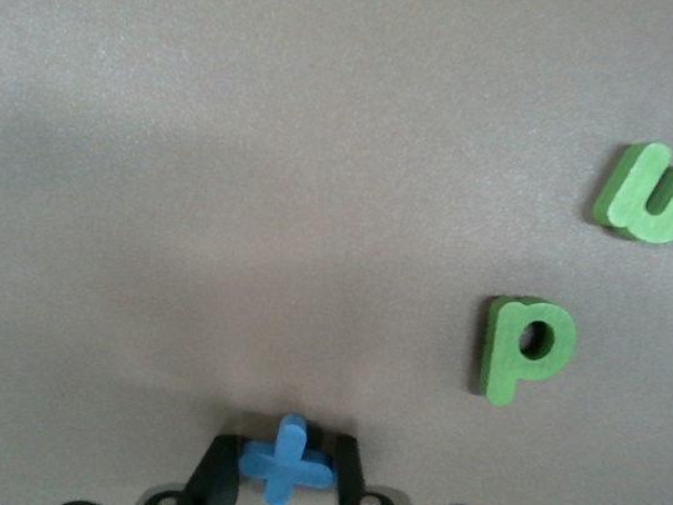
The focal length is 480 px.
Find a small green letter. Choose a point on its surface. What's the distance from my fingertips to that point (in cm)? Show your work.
Where the fingertips would meet: at (284, 483), depth ≈ 16.4 cm
Small green letter: at (507, 363), depth ≈ 14.1 cm
Forward = object depth - fingertip depth = 14.1 - 16.4 = -2.3 cm
Right of the fingertips ≈ 6.7 cm
Down from the fingertips ≈ -4.4 cm
Straight-line distance = sqrt(forward^2 + right^2 + down^2) = sqrt((-2.3)^2 + 6.7^2 + (-4.4)^2) = 8.3 cm
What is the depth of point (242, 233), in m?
0.140
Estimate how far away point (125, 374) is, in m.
0.150
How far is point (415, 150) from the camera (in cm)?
13.5
